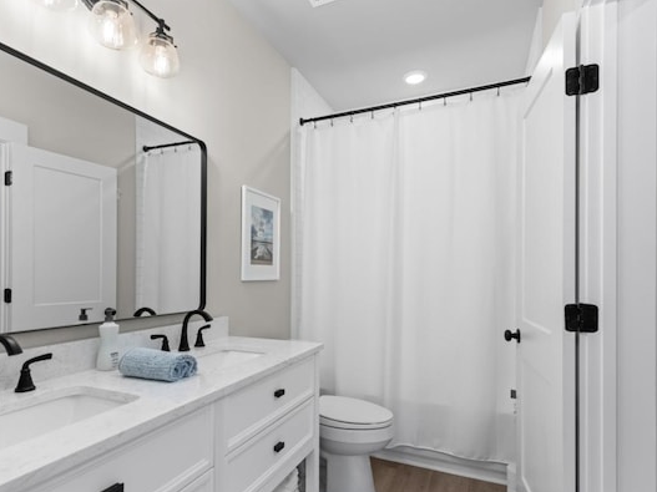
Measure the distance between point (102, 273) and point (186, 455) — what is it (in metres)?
0.72

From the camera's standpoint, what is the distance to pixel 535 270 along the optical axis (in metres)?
1.58

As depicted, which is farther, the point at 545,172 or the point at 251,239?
the point at 251,239

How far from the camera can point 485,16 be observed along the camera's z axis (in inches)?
89.9

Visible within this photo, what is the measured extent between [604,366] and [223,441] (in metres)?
1.09

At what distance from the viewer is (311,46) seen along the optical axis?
254 cm

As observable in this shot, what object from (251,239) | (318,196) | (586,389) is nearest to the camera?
(586,389)

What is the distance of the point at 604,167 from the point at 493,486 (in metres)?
1.87

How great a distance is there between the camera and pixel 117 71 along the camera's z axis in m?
1.43

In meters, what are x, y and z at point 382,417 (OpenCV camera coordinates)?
(0.27, 0.88, 2.05)

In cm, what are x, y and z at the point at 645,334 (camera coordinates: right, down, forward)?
(87, 25, 116)

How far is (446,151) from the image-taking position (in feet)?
7.83

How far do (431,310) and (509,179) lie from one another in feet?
2.74

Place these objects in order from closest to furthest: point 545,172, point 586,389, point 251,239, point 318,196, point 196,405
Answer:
1. point 196,405
2. point 586,389
3. point 545,172
4. point 251,239
5. point 318,196

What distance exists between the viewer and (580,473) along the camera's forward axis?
1.20 m

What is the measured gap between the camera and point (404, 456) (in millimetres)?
2472

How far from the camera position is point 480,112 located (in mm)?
2314

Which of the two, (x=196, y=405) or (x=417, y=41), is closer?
(x=196, y=405)

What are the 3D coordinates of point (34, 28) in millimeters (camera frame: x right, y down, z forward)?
(-874, -647, 1151)

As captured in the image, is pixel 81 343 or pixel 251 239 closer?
pixel 81 343

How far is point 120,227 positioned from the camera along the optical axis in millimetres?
1423

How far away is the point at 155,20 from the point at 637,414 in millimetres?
2085

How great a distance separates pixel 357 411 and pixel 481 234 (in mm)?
1182
